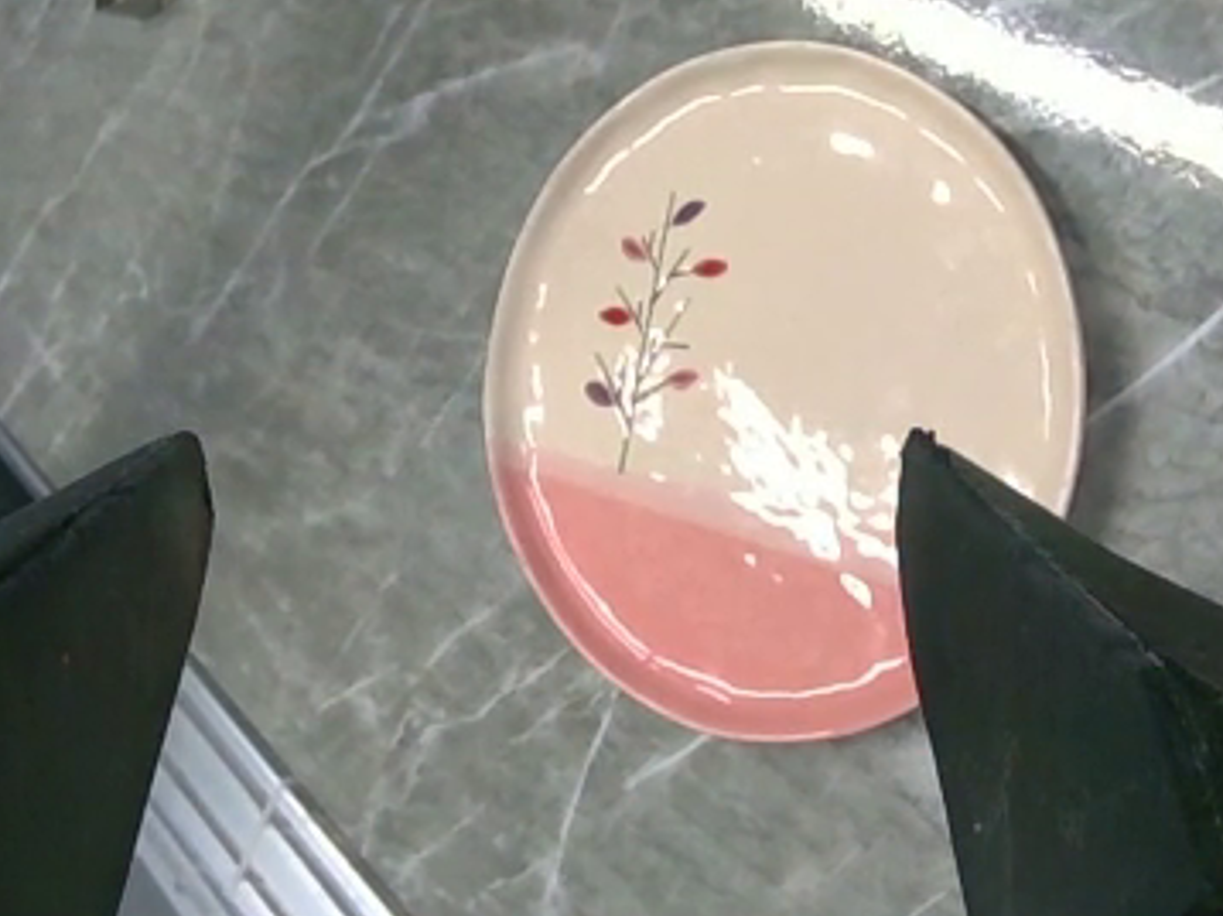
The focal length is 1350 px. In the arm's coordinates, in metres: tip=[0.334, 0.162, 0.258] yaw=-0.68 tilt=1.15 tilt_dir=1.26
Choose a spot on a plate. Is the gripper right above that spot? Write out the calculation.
Plate: pixel (784, 261)
Where the gripper would land: (1196, 484)
Error right in the image ≈ -0.112 m
Error up in the image ≈ 0.067 m
Image right, in the arm's axes = (cos(yaw), sin(yaw)) = (cos(-0.68), sin(-0.68)) = (0.778, -0.629)
Image up, in the arm's axes = (-sin(yaw), cos(yaw)) = (0.629, 0.778)
Move = error right × image right + error up × image up = -0.112 × (0.778, -0.629) + 0.067 × (0.629, 0.778) = (-0.045, 0.123) m
Goal = tip + move = (0.334, 0.162) + (-0.045, 0.123) = (0.289, 0.285) m
Length of the move = √((-0.045)² + 0.123²) = 0.131 m
Lined up (within 0.02 m)? 0.131 ≥ 0.02, so no
